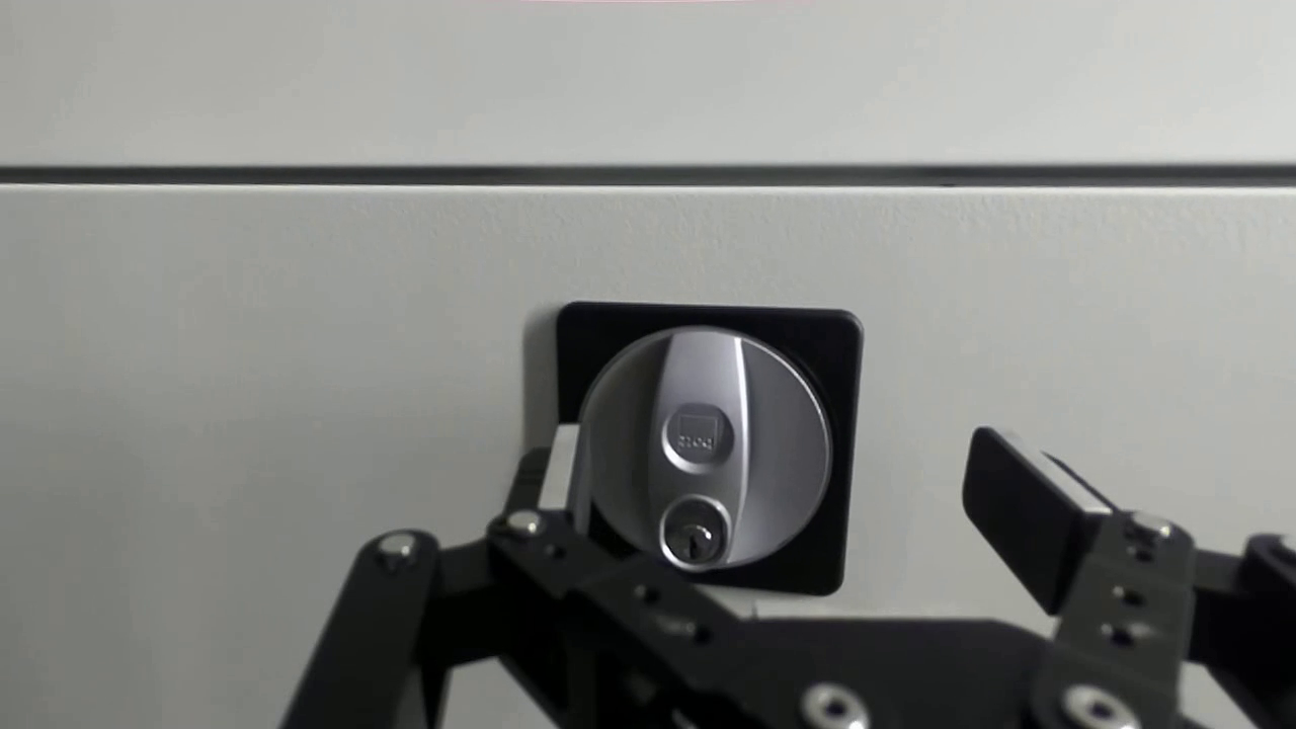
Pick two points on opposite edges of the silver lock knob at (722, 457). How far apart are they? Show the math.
Physical size ≈ 7.9 cm
Endpoints: (590, 391), (818, 505)
Size in pixels = √((818 − 590)² + (505 − 391)²) = 255 px
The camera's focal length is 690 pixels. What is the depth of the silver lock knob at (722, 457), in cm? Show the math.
Distance from the camera = focal length × physical size / size in pixels = 690 × 7.9 / 255 = 21.4 cm
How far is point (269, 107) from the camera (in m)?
0.23
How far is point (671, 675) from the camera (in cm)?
7.7
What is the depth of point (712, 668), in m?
0.08
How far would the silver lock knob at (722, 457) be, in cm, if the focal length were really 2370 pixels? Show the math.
Distance from the camera = focal length × physical size / size in pixels = 2370 × 7.9 / 255 = 73.4 cm
